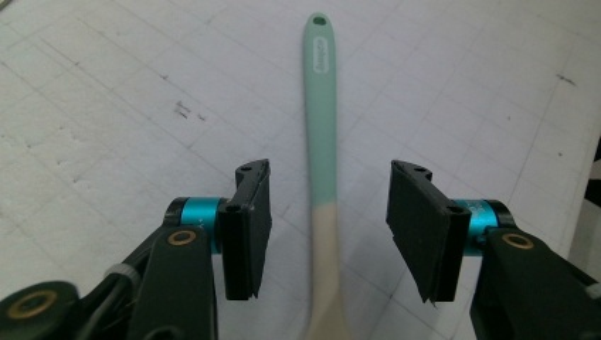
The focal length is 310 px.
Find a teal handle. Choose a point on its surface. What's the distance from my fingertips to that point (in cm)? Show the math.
Where the fingertips would meet: pixel (326, 190), depth: about 11.4 cm
Teal handle: pixel (319, 47), depth: about 15.1 cm
Ahead = object depth - fingertip depth = 15.1 - 11.4 = 3.7 cm
Right of the fingertips: about 0.0 cm
Down from the fingertips: about -6.8 cm
Straight-line distance = sqrt(ahead^2 + right^2 + down^2) = sqrt(3.7^2 + 0.0^2 + (-6.8)^2) = 7.7 cm
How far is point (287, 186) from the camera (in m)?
0.12
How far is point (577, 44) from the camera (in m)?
0.18
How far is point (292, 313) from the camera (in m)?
0.10
